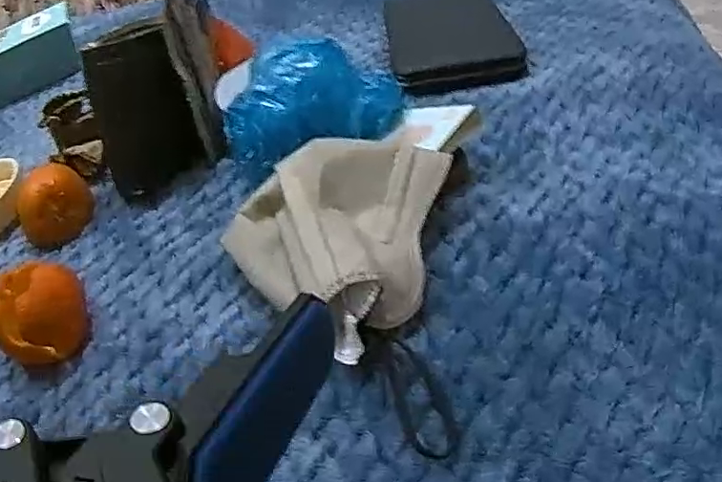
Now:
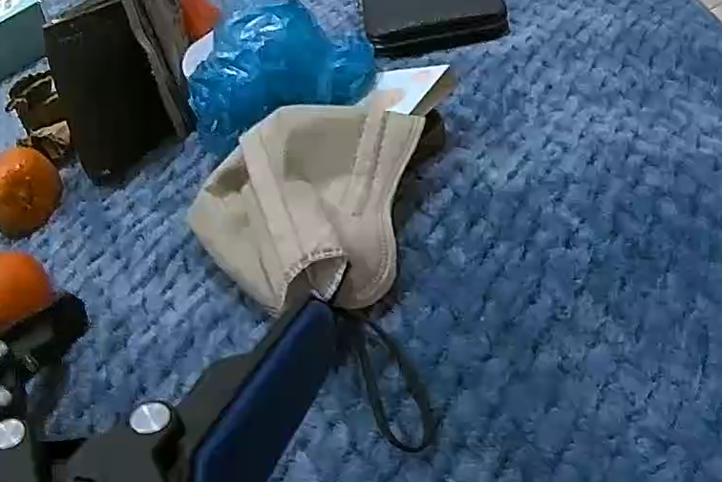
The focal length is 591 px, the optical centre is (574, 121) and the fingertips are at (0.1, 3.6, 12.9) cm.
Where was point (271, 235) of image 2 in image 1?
[308, 259]
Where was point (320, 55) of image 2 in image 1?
[352, 92]
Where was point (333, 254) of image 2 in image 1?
[367, 277]
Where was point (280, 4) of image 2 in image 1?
[316, 42]
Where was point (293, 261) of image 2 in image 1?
[330, 283]
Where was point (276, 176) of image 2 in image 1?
[312, 204]
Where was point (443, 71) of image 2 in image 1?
[469, 111]
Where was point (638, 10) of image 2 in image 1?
[653, 56]
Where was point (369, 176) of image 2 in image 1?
[398, 207]
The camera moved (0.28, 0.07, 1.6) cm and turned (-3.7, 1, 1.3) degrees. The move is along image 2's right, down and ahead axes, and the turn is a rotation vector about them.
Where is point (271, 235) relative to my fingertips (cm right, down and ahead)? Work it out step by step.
In image 1: (308, 259)
Lens distortion: too large to triangulate
Depth by eye: about 15.7 cm
Right of the camera: about -9.0 cm
Down from the camera: about 3.4 cm
Offset = (right, down, depth) - fingertips = (-9.0, 3.4, 15.7) - (0.1, 3.6, 12.9) = (-9.1, -0.2, 2.8) cm
Would the fingertips close on that exact spot? no
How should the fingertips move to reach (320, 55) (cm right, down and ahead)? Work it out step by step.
In image 1: (352, 92)
Lens distortion: too large to triangulate
Depth by eye: about 22.4 cm
Right of the camera: about -10.3 cm
Down from the camera: about -2.7 cm
Offset = (right, down, depth) - fingertips = (-10.3, -2.7, 22.4) - (0.1, 3.6, 12.9) = (-10.4, -6.3, 9.5) cm
Would the fingertips close on that exact spot? no
